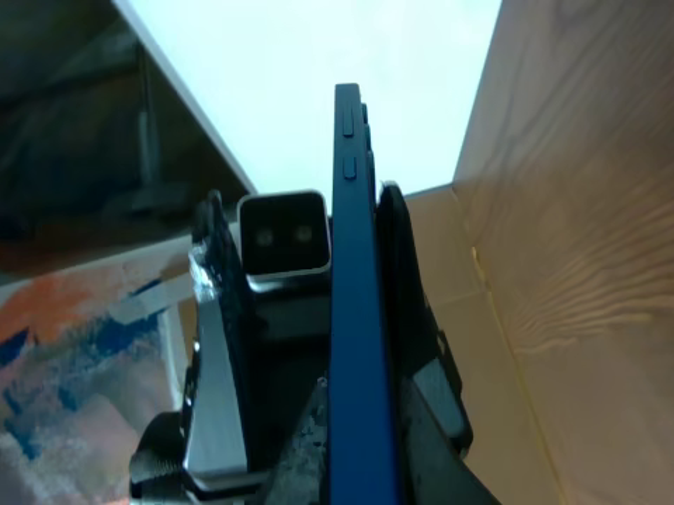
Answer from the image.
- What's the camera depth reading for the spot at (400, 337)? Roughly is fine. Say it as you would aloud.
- five inches
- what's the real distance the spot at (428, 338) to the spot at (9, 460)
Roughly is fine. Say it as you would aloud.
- thirty-seven inches
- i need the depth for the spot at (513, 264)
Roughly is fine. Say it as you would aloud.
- twenty-six inches
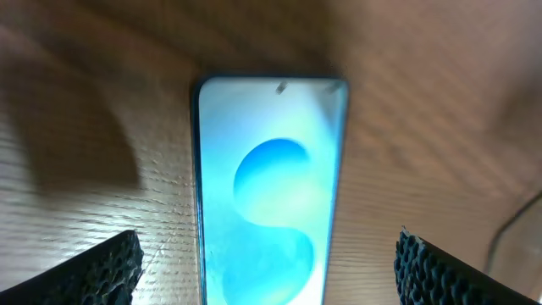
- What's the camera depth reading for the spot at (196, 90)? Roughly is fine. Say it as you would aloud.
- four inches
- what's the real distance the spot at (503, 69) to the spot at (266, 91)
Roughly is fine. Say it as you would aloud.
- eight inches
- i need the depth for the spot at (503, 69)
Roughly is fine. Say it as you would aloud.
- eight inches
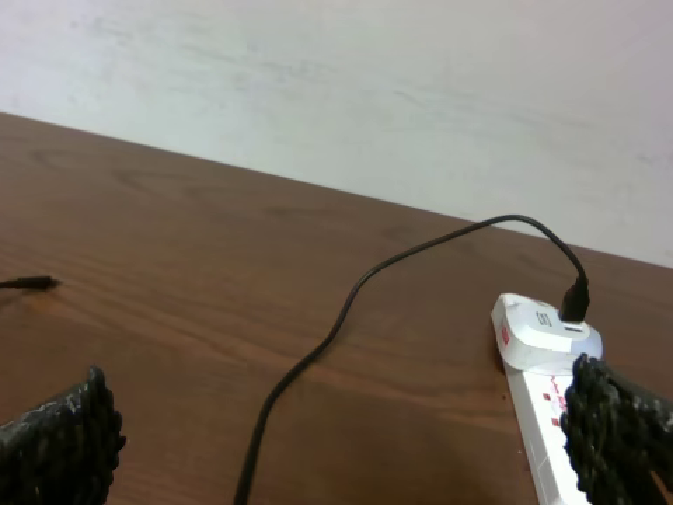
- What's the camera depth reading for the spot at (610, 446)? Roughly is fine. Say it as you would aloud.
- three inches
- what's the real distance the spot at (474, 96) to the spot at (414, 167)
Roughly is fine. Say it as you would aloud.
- four inches
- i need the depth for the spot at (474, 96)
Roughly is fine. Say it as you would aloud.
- twenty-one inches
